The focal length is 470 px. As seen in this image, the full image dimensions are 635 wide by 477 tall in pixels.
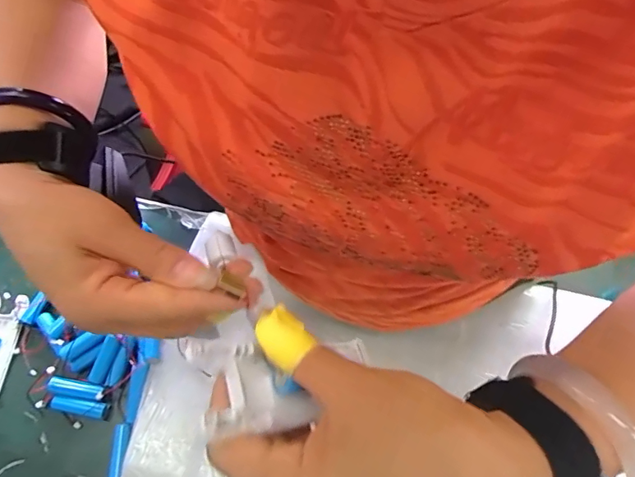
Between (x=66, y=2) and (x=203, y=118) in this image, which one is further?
(x=66, y=2)

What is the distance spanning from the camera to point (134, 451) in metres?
0.397

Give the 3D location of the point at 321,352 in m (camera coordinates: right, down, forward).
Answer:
(0.002, 0.051, 0.208)

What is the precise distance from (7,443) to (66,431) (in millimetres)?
50

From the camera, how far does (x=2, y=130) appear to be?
0.256 m

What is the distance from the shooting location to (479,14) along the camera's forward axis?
0.144 metres

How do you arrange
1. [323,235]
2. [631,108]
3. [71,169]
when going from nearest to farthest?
[631,108], [323,235], [71,169]

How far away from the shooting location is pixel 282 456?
18.5cm

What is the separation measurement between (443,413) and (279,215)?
4.76 inches

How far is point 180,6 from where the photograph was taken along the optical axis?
0.192m

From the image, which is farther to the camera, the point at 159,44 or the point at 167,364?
the point at 167,364

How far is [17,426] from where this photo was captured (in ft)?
1.404

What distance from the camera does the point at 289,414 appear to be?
218mm

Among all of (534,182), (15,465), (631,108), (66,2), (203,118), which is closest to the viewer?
(631,108)

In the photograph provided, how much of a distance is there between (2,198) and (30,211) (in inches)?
0.70

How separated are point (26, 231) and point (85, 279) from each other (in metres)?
0.045

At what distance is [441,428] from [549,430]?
0.051m

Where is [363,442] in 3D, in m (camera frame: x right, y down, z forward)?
(0.019, 0.084, 0.192)

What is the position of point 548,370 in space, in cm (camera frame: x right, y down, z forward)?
(11.1, 6.3, 22.5)

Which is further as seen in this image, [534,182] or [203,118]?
[203,118]

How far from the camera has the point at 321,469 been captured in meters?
0.186

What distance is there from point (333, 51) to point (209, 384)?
337mm

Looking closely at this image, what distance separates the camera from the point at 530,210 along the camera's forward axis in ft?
0.636
